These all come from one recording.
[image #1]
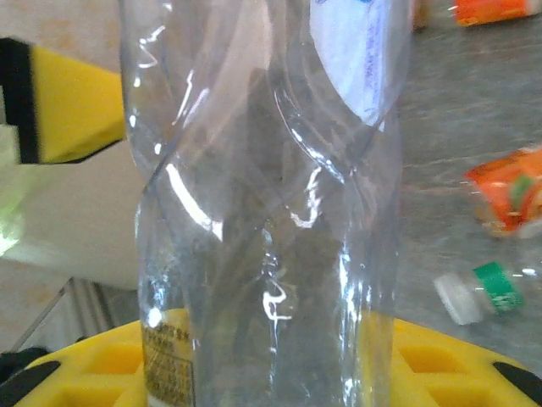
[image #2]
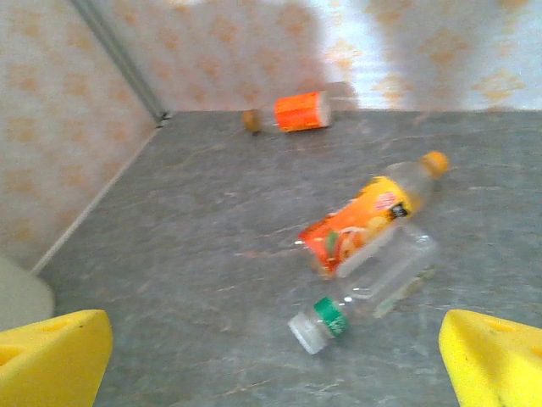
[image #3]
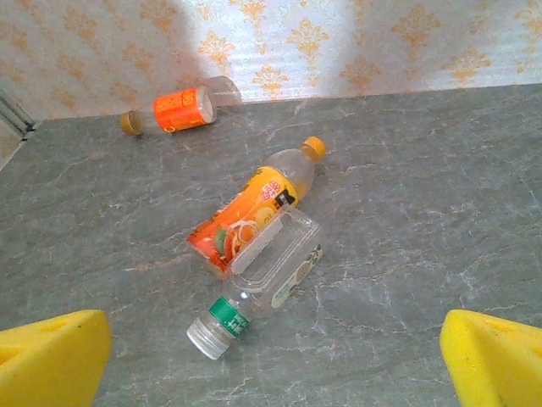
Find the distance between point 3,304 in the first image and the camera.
Looks like 628 mm.

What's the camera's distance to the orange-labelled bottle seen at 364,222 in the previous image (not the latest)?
The depth is 360 mm.

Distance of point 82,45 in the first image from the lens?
543 mm.

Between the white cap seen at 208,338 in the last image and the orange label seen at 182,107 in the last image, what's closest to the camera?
That would be the white cap.

